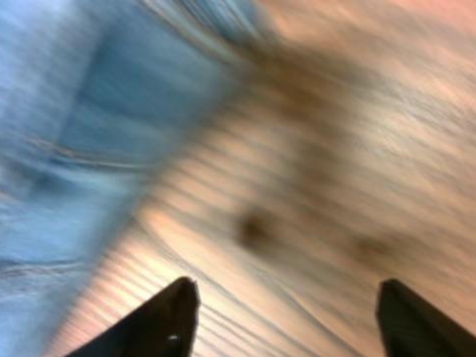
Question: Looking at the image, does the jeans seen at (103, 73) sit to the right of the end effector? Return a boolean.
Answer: False

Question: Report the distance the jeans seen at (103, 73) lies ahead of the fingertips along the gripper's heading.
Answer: The jeans seen at (103, 73) is 1.9 in ahead.

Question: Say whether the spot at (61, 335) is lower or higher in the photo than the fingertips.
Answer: The spot at (61, 335) is lower in the photo.

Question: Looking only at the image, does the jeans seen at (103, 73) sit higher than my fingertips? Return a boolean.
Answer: True.

